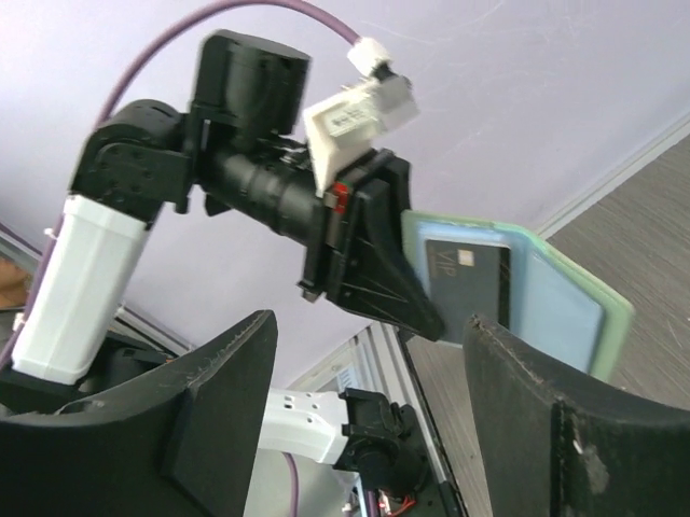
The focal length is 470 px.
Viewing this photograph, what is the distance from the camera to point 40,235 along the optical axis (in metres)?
0.69

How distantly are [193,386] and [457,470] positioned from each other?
0.54 meters

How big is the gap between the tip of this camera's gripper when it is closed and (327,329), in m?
0.71

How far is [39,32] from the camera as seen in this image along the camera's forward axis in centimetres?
56.7

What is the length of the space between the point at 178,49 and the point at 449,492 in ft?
2.06

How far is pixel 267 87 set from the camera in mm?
299

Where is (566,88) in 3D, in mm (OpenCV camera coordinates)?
(330, -253, 674)

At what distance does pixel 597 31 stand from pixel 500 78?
0.15 meters

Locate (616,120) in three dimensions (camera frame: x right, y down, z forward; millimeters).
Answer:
(429, -220, 709)

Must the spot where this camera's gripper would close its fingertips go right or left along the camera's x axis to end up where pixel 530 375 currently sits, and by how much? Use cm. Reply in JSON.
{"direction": "right", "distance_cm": 2.9}

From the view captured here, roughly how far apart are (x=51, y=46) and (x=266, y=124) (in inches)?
16.90

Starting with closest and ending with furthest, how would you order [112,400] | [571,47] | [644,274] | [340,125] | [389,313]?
[112,400]
[340,125]
[389,313]
[644,274]
[571,47]

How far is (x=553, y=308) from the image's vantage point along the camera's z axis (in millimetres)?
246

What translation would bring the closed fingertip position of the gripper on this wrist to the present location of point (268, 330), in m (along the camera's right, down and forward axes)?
(-0.029, 0.001, -0.009)

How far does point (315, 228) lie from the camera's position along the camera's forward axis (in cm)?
29.6

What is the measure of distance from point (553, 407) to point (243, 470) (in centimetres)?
7.6

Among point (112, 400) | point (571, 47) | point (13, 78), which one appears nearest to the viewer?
point (112, 400)

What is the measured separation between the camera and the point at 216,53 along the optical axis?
29.5 cm

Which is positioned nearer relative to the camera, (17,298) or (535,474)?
(535,474)

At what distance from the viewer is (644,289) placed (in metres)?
0.53

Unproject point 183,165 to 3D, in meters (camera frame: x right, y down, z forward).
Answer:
(-0.105, -0.061, 0.312)

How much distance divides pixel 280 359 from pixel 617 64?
733mm

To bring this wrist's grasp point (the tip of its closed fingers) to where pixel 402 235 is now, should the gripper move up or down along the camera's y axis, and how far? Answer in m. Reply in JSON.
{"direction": "up", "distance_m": 0.035}

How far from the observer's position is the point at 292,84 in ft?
1.00

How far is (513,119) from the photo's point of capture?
68.9 cm

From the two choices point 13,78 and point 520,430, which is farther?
point 13,78

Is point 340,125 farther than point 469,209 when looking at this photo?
No
